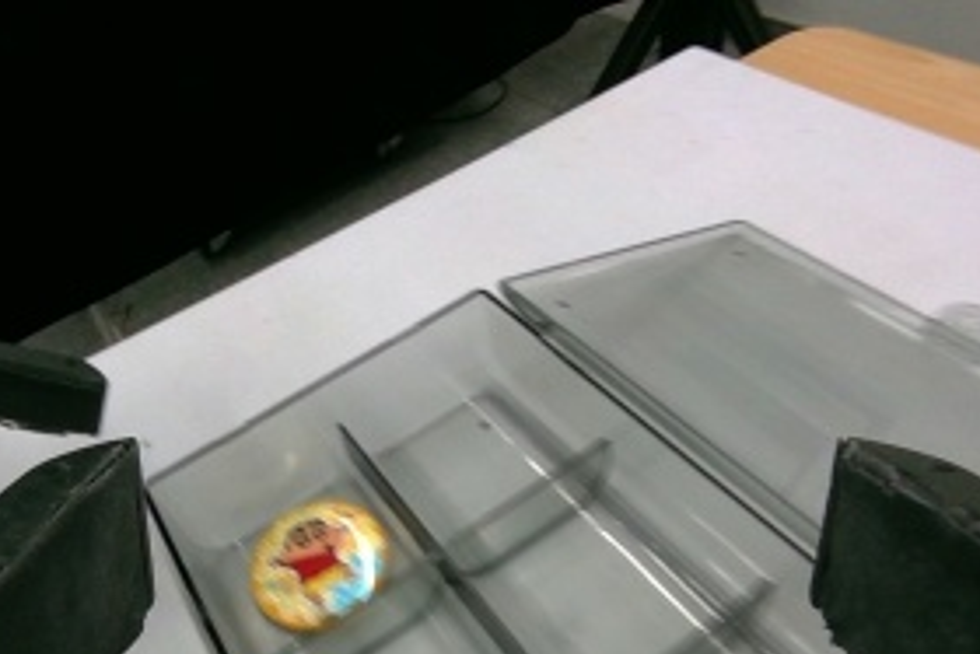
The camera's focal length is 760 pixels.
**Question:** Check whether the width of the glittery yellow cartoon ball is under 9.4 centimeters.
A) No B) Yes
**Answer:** B

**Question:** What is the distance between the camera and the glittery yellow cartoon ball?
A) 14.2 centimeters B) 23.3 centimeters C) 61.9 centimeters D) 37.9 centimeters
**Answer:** B

